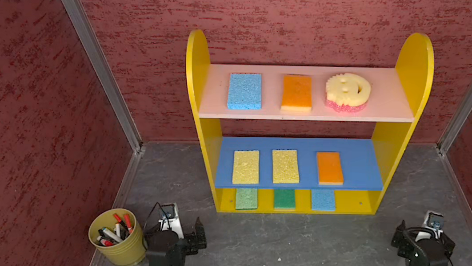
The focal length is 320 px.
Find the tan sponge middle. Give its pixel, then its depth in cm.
(330, 165), 97.0 cm
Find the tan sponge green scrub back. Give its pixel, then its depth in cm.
(285, 198), 104.4 cm
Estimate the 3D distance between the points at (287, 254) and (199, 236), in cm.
28.1
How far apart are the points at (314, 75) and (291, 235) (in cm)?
47.4
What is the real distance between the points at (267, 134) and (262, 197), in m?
0.30
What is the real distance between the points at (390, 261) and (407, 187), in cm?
29.4
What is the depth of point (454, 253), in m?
0.79
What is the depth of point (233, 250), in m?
0.96
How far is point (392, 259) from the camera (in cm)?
94.7
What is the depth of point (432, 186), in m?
1.11
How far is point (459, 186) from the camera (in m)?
1.18
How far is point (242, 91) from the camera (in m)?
0.76
